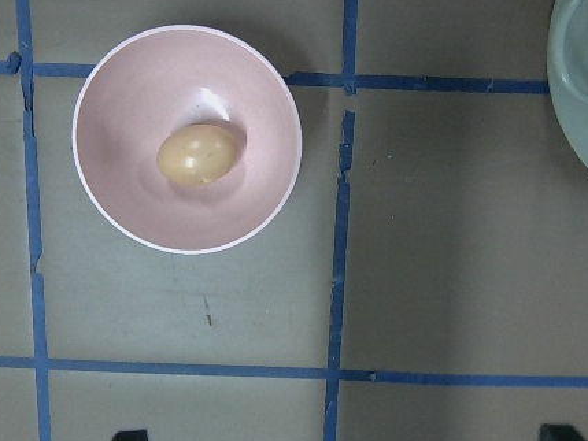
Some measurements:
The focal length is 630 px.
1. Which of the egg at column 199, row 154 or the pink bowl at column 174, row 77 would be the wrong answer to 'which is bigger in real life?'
The egg.
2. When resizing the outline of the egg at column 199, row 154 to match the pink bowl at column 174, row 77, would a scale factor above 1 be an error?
No.
